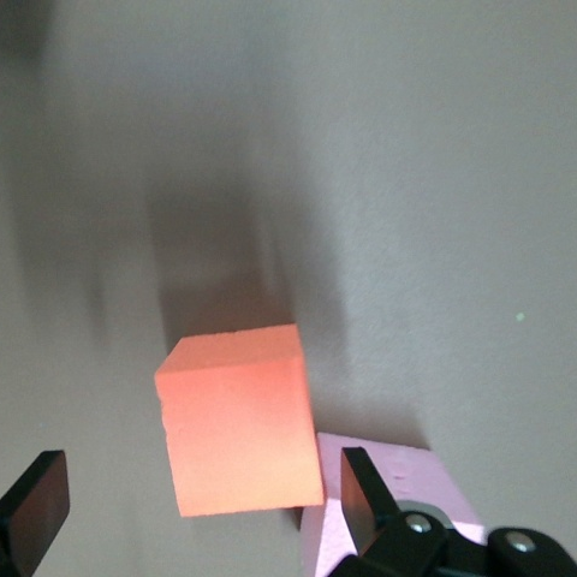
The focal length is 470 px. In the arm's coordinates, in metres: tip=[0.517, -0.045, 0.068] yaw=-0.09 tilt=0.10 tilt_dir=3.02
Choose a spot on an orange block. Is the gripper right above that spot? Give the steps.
Orange block: at (236, 422)
Where the gripper would land: (211, 440)
Error right in the picture ≈ 0.009 m
Error up in the picture ≈ 0.007 m
Picture right, in the arm's axes = (cos(yaw), sin(yaw)) = (cos(-0.09), sin(-0.09)) = (0.996, -0.090)
Picture up, in the arm's axes = (-sin(yaw), cos(yaw)) = (0.090, 0.996)
Move = error right × picture right + error up × picture up = 0.009 × (0.996, -0.090) + 0.007 × (0.090, 0.996) = (0.010, 0.006) m
New position = tip + move = (0.517, -0.045) + (0.010, 0.006) = (0.527, -0.039) m
Distance to move = √(0.010² + 0.006²) = 0.012 m
Lined up (within 0.02 m)? 0.012 < 0.02, so yes
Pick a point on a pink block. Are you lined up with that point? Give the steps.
Pink block: at (421, 479)
Where the gripper would land: (211, 440)
Error right in the picture ≈ 0.087 m
Error up in the picture ≈ -0.027 m
Picture right, in the arm's axes = (cos(yaw), sin(yaw)) = (cos(-0.09), sin(-0.09)) = (0.996, -0.090)
Picture up, in the arm's axes = (-sin(yaw), cos(yaw)) = (0.090, 0.996)
Move = error right × picture right + error up × picture up = 0.087 × (0.996, -0.090) + (-0.027) × (0.090, 0.996) = (0.084, -0.035) m
New position = tip + move = (0.517, -0.045) + (0.084, -0.035) = (0.601, -0.080) m
Distance to move = √(0.084² + (-0.035)²) = 0.091 m
Lined up (within 0.02 m)? 0.091 ≥ 0.02, so no
